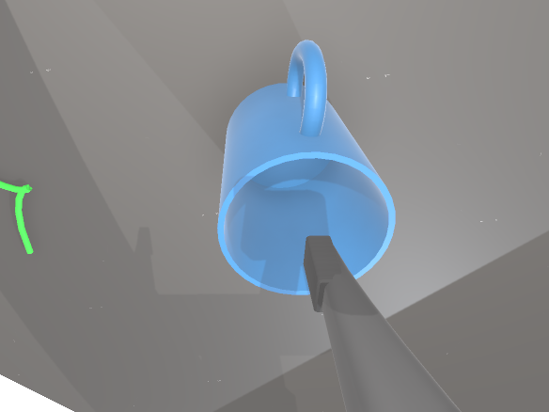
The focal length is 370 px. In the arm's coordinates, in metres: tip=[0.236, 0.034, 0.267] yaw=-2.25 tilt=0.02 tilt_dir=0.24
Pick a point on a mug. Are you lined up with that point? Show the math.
Mug: pixel (300, 185)
Going straight down, the gripper lands at: (200, 86)
Offset right in the image ≈ 0.074 m
Offset up in the image ≈ -0.078 m
Image right, in the arm's axes = (cos(yaw), sin(yaw)) = (cos(-2.25), sin(-2.25)) = (-0.628, -0.778)
Image up, in the arm's axes = (-sin(yaw), cos(yaw)) = (0.778, -0.628)
Move = offset right * image right + offset up * image up = 0.074 * (-0.628, -0.778) + (-0.078) * (0.778, -0.628) = (-0.107, -0.009) m
Goal = tip + move = (0.236, 0.034) + (-0.107, -0.009) = (0.129, 0.025) m
Length of the move = sqrt((-0.107)^2 + (-0.009)^2) = 0.107 m
Lined up (within 0.02 m)? 0.107 >= 0.02, so no
